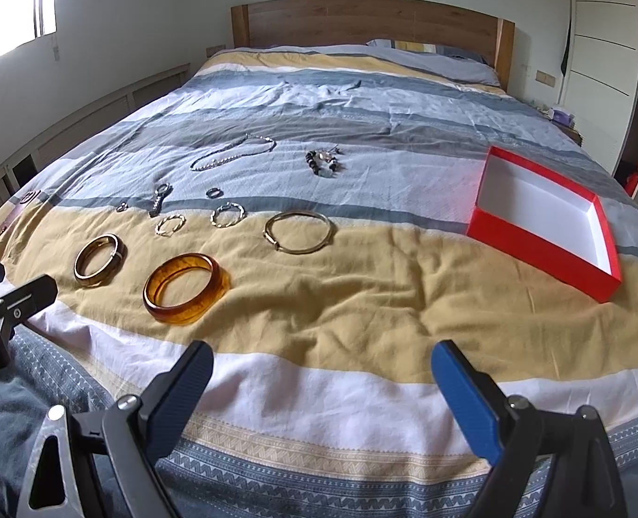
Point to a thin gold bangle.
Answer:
[298,231]

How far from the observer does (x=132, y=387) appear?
15.2 cm

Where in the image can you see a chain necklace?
(232, 153)

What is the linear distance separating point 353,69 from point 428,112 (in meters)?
0.710

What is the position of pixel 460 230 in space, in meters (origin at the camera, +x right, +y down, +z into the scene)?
(0.156, -0.032, 0.290)

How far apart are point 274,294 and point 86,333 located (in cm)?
18.0

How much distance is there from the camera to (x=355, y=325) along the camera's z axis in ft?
0.689

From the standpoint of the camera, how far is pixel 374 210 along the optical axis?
1.029 feet

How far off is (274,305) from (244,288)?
0.097 feet

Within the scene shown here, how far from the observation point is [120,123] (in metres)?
0.726

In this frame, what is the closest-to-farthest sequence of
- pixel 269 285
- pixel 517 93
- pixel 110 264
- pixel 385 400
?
pixel 385 400 → pixel 269 285 → pixel 110 264 → pixel 517 93

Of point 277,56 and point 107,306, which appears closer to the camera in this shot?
point 107,306

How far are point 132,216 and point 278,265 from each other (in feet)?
0.783

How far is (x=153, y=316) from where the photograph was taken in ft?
0.686

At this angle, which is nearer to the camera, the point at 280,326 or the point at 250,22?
the point at 280,326

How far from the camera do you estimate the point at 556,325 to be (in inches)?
7.39

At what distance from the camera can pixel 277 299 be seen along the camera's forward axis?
0.724ft

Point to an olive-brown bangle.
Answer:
[96,259]

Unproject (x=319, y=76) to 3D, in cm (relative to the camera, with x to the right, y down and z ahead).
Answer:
(0.1, -73.9, 99.5)

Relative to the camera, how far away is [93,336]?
185 mm

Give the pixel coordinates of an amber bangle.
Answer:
[185,288]

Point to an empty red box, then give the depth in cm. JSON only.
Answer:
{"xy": [547, 217], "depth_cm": 30.5}
